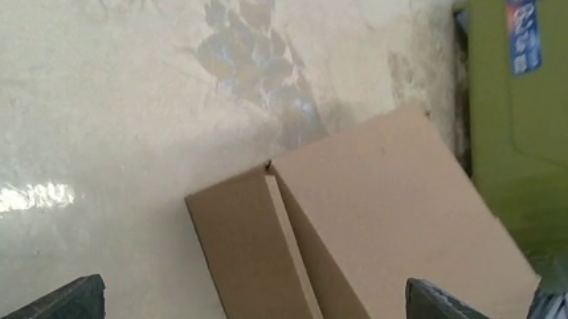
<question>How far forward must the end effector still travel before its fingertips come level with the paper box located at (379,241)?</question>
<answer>approximately 2.5 in</answer>
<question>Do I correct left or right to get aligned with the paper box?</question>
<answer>right</answer>
